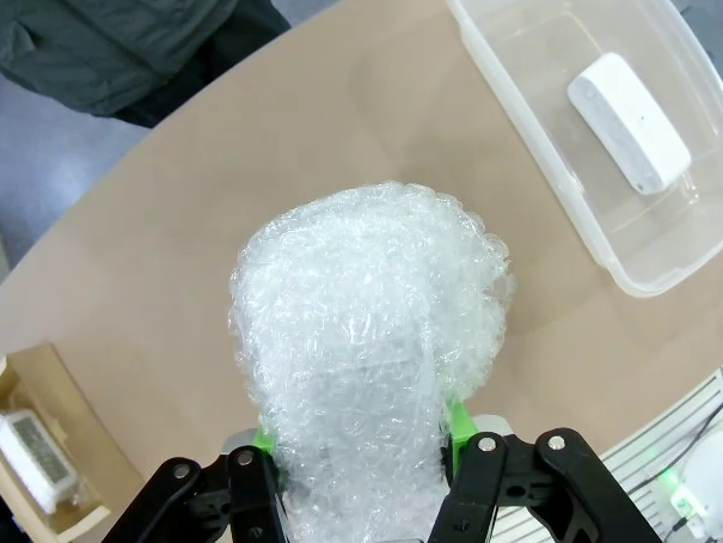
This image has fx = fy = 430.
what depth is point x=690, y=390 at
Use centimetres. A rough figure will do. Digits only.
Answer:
40
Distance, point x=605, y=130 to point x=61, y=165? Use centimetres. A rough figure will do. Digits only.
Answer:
190
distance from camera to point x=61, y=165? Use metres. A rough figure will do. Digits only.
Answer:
1.49
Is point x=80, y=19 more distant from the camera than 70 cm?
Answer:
Nope.
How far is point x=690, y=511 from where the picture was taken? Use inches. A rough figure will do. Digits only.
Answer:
19
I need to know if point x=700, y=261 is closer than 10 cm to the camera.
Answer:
Nope.
